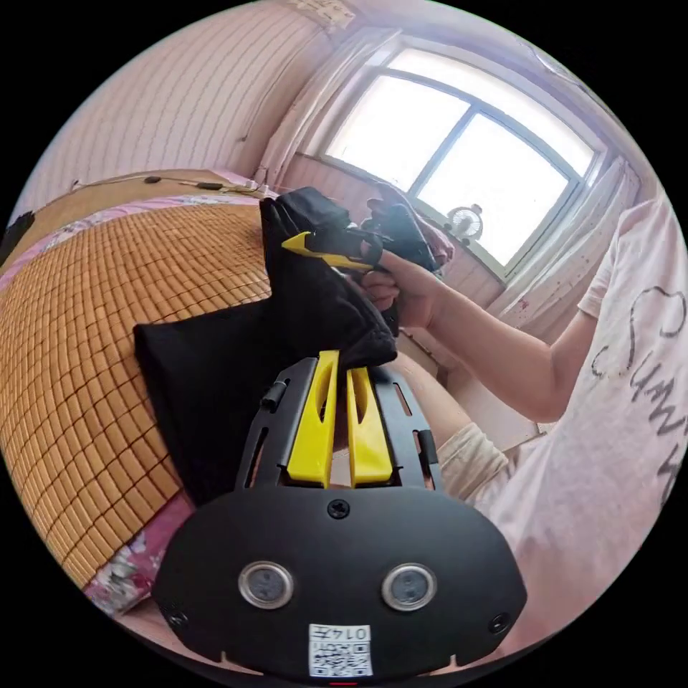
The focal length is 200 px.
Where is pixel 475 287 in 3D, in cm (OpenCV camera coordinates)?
(94.6, -45.8, 124.8)

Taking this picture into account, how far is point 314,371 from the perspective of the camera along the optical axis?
0.103 meters

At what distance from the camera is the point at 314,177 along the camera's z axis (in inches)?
53.26

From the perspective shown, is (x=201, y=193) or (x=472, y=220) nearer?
(x=201, y=193)

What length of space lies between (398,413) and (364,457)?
0.025 metres

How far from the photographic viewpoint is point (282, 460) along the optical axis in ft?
0.203

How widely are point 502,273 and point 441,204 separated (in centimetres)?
73.1

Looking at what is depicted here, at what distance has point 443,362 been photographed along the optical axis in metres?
1.667

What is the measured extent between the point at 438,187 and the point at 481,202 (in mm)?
355

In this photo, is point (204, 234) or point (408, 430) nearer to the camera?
point (408, 430)

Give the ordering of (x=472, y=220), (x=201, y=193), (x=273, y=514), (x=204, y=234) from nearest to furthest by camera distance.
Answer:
(x=273, y=514) < (x=204, y=234) < (x=201, y=193) < (x=472, y=220)

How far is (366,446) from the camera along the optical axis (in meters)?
0.069

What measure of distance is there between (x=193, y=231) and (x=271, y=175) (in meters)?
1.514

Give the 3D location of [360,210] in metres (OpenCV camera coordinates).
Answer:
(0.116, -1.096, 1.354)

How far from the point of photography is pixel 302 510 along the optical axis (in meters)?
0.045

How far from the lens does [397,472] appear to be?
0.197 feet

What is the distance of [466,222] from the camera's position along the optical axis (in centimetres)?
107.9

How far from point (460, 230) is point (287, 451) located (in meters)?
1.596

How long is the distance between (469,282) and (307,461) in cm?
159.3

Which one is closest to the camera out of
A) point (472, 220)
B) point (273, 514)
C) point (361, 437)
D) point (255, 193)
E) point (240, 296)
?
point (273, 514)

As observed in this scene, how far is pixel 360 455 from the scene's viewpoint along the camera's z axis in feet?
0.217

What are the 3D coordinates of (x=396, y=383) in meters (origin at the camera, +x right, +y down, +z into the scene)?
(0.025, 0.016, 0.097)

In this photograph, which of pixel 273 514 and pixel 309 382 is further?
pixel 309 382
